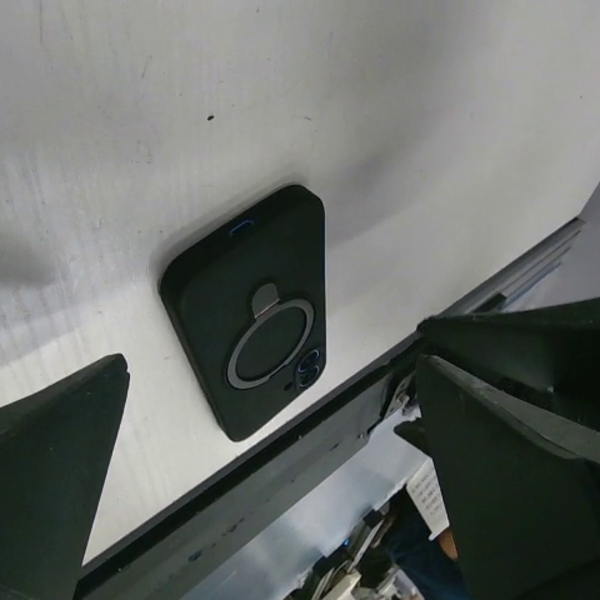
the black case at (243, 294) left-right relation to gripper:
left
